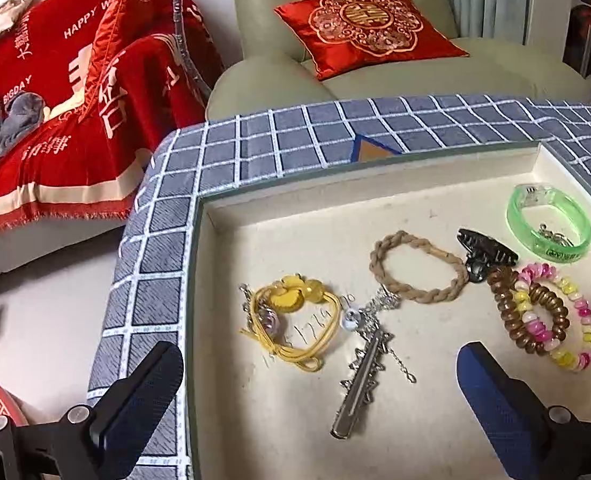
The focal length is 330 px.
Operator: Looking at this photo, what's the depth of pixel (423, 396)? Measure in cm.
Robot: 14.2
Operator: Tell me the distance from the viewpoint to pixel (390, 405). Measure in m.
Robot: 0.142
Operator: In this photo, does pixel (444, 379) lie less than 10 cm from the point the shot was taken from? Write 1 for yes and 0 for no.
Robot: 0
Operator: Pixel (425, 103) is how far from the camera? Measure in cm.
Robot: 34.9
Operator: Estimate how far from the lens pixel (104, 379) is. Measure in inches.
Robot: 6.8
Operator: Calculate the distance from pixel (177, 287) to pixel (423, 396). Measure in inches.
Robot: 6.7
